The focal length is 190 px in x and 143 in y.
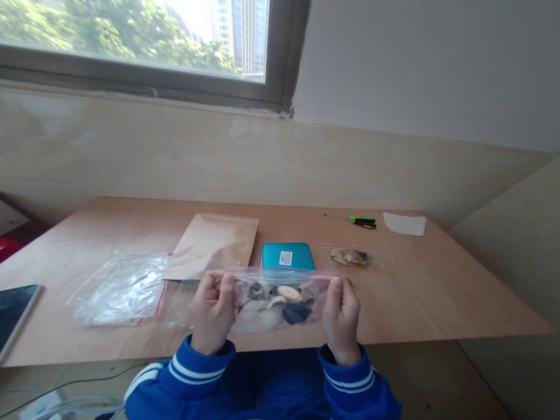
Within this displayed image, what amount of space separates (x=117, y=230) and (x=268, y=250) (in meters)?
0.43

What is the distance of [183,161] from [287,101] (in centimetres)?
35.0

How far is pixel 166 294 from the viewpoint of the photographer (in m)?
0.40

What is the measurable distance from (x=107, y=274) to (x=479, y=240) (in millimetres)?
1279

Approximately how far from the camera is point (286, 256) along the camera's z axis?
48.0 cm

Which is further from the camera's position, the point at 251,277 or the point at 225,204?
the point at 225,204

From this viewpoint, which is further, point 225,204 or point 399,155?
point 225,204

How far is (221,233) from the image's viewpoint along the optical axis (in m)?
0.49

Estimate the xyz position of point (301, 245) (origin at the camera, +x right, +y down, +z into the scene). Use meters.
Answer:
(0.060, 0.132, 0.512)

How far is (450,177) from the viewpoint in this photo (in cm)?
60.9

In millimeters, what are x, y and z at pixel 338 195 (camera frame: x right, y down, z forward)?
(215, -70, 668)

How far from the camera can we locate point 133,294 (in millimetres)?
387

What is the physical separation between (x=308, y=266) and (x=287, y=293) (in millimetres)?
223

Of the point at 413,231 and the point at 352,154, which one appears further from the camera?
the point at 413,231

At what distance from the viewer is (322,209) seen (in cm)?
70.7

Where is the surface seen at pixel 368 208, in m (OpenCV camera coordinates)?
(0.352, -0.005, 0.723)

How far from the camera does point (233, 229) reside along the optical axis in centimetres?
50.7

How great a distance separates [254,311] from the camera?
24.6 centimetres

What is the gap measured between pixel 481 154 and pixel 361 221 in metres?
0.45

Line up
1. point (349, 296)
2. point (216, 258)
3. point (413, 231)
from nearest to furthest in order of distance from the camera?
point (349, 296) < point (216, 258) < point (413, 231)

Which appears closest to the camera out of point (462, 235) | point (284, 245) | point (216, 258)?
point (216, 258)

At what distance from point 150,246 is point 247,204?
328 mm

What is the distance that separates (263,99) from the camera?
44.5 centimetres
